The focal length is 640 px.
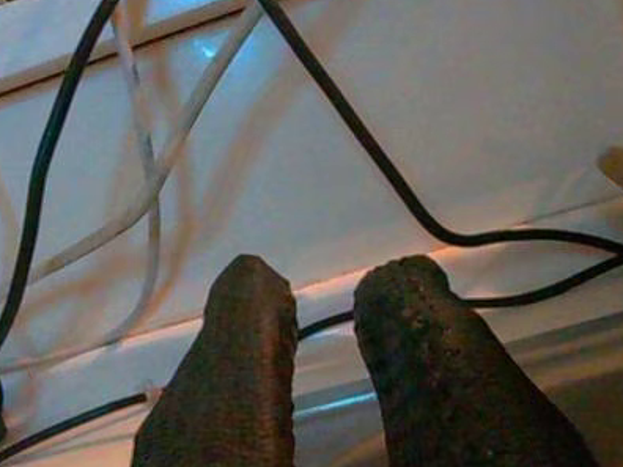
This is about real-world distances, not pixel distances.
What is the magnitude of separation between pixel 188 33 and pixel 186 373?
288 millimetres

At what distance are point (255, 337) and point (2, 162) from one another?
1.055ft

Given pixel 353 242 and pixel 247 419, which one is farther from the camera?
pixel 353 242

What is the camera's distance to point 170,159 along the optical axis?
0.929 ft

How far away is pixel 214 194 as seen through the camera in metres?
0.35

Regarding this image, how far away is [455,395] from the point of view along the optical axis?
0.229 ft

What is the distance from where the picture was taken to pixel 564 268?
344 mm

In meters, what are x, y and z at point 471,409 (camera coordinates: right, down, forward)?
(0.017, 0.019, 0.068)

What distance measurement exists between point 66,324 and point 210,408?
1.112 ft

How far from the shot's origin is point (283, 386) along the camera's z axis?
7.4cm

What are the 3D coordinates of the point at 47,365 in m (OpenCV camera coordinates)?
(-0.161, 0.080, 0.374)

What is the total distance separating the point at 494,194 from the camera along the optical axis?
13.56 inches

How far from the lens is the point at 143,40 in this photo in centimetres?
32.8

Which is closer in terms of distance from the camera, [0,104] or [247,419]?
[247,419]

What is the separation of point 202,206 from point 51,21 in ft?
0.40

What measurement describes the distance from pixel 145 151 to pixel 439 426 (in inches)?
10.51

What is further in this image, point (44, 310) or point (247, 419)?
point (44, 310)

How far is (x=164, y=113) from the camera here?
0.33 meters

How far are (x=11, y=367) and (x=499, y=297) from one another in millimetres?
292

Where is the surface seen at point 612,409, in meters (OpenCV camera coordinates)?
(0.127, 0.075, 0.273)

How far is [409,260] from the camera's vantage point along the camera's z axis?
9.7cm
